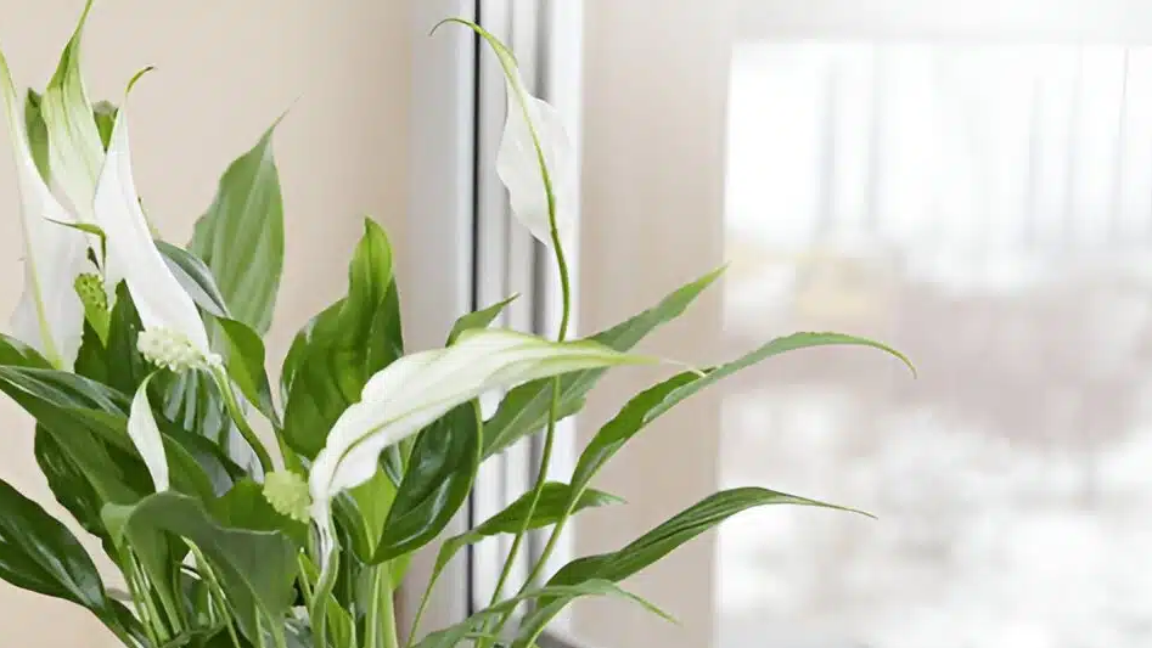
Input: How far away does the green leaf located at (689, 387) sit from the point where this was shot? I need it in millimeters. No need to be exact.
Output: 717 mm
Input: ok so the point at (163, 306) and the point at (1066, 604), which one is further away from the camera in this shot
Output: The point at (1066, 604)
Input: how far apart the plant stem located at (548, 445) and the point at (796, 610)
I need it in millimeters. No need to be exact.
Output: 263 mm
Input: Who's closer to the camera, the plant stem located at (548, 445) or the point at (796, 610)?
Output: The plant stem located at (548, 445)
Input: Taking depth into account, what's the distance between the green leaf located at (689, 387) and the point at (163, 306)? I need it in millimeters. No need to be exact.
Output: 163 mm
